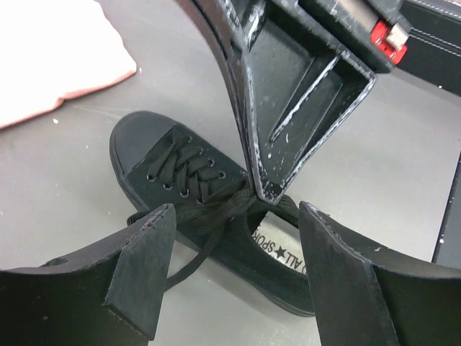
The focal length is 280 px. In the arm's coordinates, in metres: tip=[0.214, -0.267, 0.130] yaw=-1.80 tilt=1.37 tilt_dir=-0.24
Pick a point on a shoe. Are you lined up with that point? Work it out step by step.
Shoe: at (163, 163)
Spot straight below the gripper: (232, 240)
Gap right in the picture ≈ -0.057 m
Gap up in the picture ≈ 0.066 m
Picture right, in the arm's axes = (cos(yaw), sin(yaw)) = (cos(-1.80), sin(-1.80)) = (-0.227, -0.974)
Picture up, in the arm's axes = (-sin(yaw), cos(yaw)) = (0.974, -0.227)
Move = gap right × picture right + gap up × picture up = -0.057 × (-0.227, -0.974) + 0.066 × (0.974, -0.227) = (0.077, 0.041) m
New position = tip + move = (0.214, -0.267) + (0.077, 0.041) = (0.291, -0.226) m
Length of the move = √(0.077² + 0.041²) = 0.087 m
Lined up (within 0.02 m)? 0.087 ≥ 0.02, so no
